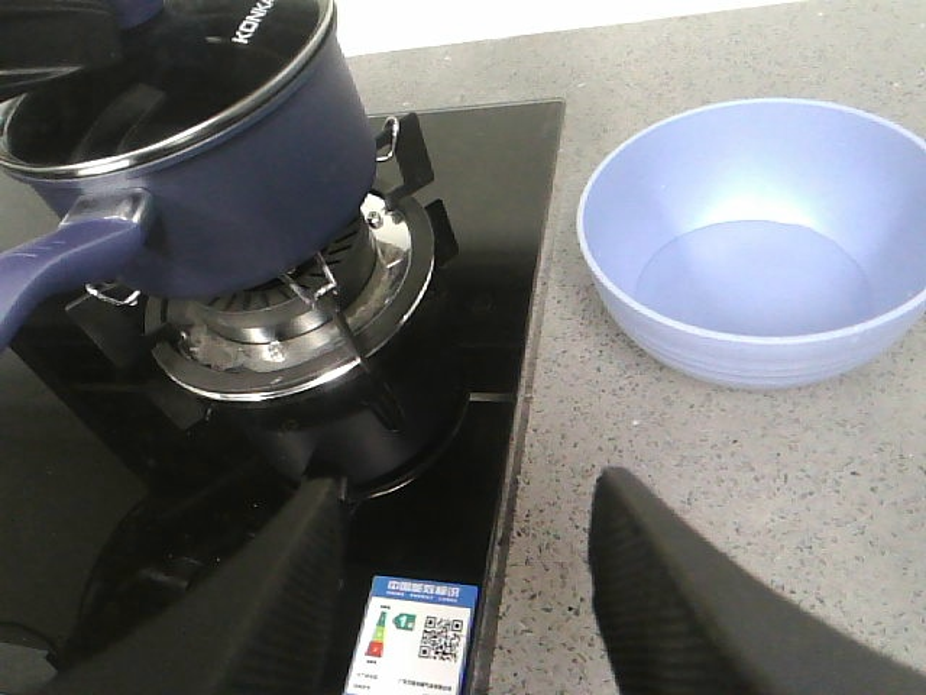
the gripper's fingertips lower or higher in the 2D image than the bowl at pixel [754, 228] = lower
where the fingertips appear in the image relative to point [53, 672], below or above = above
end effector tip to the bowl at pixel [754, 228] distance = 12 inches
